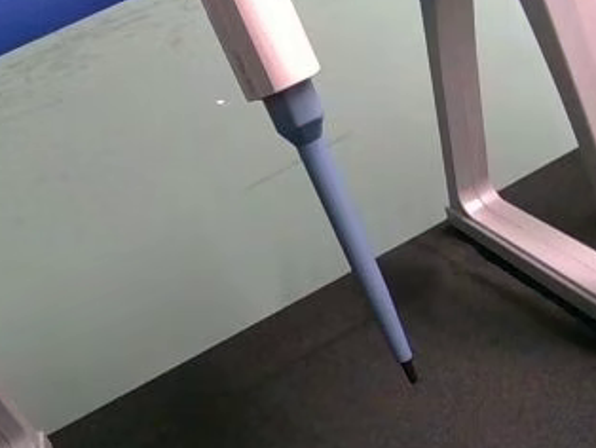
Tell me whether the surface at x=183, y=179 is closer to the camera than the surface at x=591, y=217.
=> nope
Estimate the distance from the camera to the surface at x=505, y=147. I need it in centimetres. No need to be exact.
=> 80
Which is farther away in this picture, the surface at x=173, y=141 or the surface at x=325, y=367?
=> surface at x=173, y=141
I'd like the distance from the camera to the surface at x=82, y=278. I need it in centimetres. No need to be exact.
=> 67
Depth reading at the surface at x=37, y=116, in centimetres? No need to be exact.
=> 62
